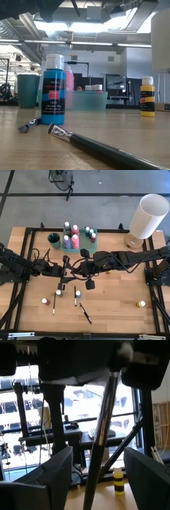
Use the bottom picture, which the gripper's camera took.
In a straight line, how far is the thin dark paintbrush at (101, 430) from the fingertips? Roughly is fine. 0.03 meters.
